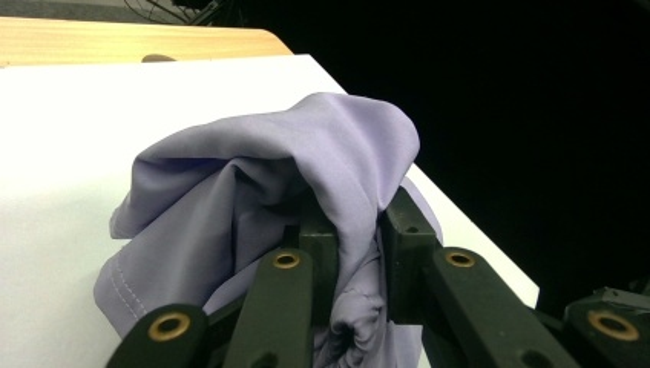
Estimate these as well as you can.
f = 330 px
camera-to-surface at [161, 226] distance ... 11.8 centimetres.
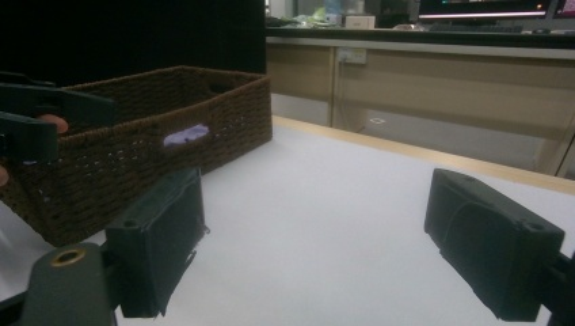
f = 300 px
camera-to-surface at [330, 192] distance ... 41.0 centimetres.
